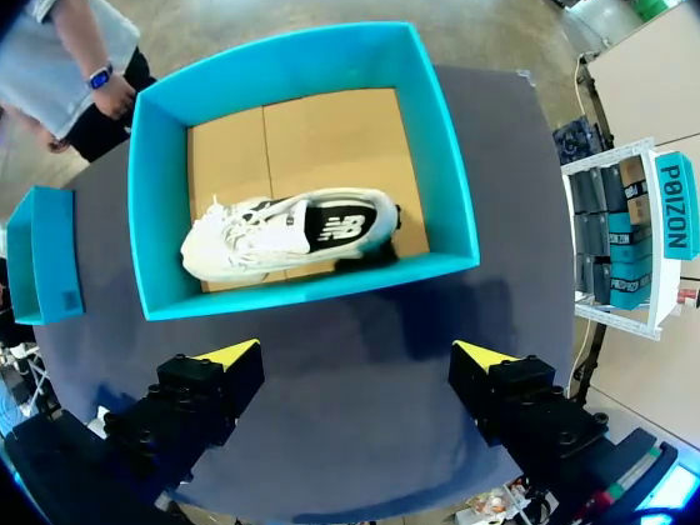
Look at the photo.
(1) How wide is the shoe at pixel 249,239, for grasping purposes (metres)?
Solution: 0.072 m
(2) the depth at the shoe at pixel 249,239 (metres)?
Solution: 0.271 m
